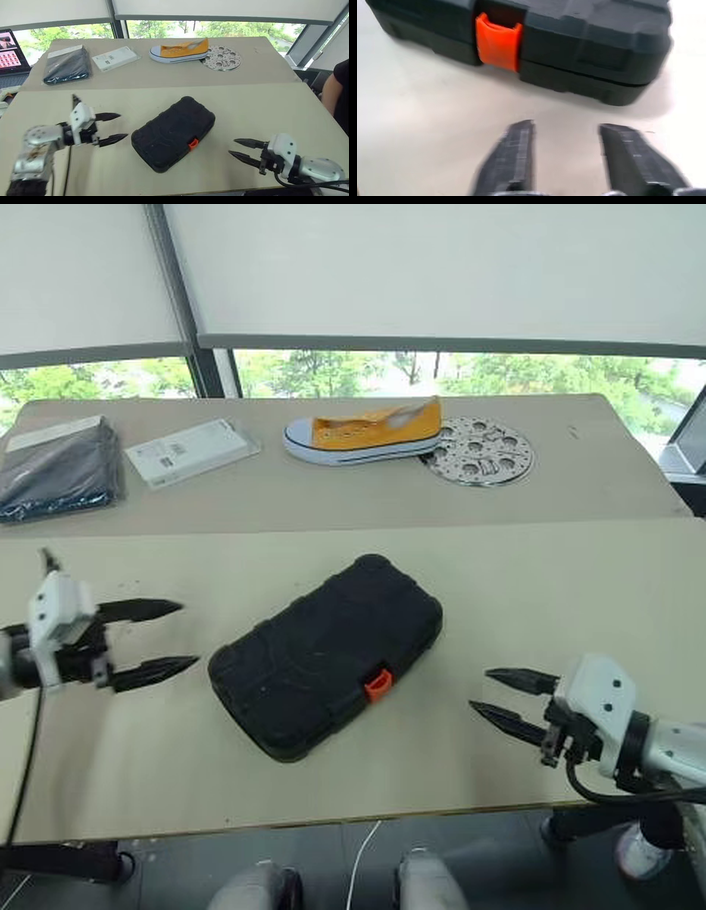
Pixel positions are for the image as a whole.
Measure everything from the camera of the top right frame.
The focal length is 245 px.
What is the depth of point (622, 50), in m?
0.16
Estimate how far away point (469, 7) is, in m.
0.16
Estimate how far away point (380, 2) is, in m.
0.17
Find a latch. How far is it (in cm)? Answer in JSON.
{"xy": [498, 42], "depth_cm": 16.4}
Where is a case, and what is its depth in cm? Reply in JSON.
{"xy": [572, 18], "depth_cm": 15.5}
